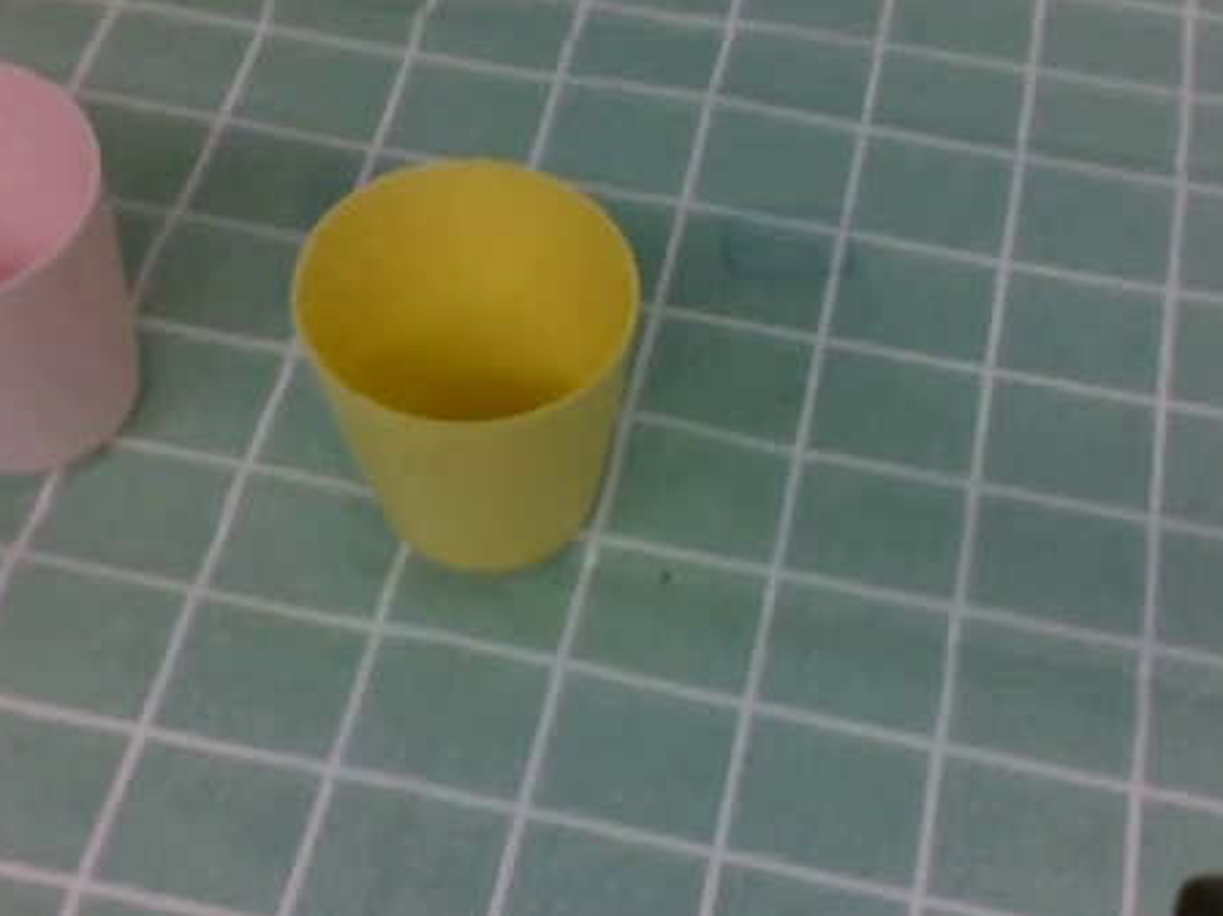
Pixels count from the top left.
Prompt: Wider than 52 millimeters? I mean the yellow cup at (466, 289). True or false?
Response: True.

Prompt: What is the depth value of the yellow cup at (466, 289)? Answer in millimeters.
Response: Approximately 421 millimeters.

